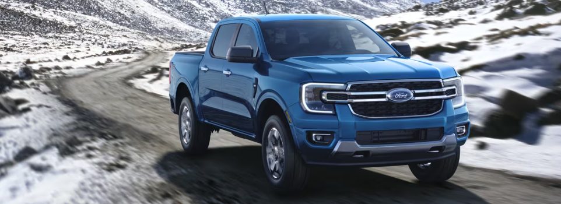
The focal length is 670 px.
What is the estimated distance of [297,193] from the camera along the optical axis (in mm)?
5770

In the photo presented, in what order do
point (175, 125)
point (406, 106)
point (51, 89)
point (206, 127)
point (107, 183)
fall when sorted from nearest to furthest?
point (406, 106) < point (107, 183) < point (206, 127) < point (175, 125) < point (51, 89)

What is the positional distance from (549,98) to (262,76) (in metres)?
5.58

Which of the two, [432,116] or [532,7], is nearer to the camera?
[432,116]

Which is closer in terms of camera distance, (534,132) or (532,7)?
(534,132)

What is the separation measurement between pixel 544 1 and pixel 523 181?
1798 cm

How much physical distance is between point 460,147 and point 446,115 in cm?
325

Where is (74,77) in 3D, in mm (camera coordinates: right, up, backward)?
(-7124, 839, -23172)

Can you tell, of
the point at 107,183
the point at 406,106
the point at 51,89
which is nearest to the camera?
the point at 406,106

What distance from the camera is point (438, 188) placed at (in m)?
6.15

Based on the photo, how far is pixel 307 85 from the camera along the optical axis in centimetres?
529

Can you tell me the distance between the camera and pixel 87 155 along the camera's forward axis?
26.4 ft

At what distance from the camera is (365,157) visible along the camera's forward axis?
5305 mm

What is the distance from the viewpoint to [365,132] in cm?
522

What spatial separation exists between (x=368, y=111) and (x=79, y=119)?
7601 millimetres

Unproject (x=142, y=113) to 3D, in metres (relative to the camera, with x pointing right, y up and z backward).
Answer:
(-2.65, -0.22, -12.84)

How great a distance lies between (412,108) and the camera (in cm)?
534

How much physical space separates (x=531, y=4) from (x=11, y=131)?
17376mm

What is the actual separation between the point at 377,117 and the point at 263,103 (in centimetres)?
120

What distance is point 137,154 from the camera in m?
8.26

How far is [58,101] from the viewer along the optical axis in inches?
579

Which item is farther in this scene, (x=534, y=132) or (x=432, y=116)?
(x=534, y=132)

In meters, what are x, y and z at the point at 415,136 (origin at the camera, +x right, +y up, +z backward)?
(1.08, -0.28, -5.35)
